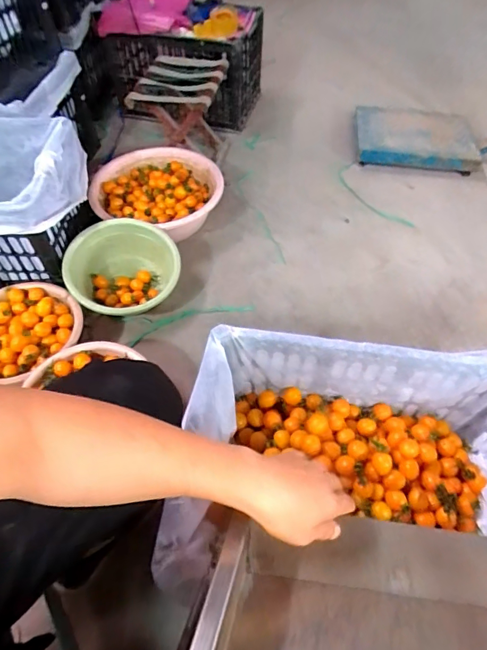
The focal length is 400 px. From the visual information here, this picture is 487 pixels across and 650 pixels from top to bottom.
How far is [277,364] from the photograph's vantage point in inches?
25.90

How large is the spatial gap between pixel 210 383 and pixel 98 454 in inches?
11.16

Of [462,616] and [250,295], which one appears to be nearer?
[462,616]

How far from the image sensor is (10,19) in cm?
105.1

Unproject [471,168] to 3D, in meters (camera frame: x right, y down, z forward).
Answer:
(0.735, -0.504, 1.306)

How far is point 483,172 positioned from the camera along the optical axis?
1301 millimetres

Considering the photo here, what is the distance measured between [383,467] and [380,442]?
38mm

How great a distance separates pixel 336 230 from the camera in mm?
1199

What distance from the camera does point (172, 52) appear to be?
1393mm

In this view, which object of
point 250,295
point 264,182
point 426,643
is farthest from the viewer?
point 264,182

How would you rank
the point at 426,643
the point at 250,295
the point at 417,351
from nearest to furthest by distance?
the point at 426,643
the point at 417,351
the point at 250,295

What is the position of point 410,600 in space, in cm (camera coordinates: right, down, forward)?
(16.2, 26.8, 39.4)

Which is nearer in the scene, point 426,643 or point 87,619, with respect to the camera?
point 426,643

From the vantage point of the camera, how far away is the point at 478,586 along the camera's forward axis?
1.349ft

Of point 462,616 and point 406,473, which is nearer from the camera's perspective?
point 462,616

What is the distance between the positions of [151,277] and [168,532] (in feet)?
2.313

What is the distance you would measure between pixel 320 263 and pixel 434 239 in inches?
13.01

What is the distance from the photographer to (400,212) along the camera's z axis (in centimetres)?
121.4

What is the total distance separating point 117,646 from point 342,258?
3.187ft

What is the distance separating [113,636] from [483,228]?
1.276 m

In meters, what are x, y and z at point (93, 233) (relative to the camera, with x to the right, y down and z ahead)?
(-0.370, -0.226, 0.997)

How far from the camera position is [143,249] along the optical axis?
1050 mm

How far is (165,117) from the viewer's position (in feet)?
4.279
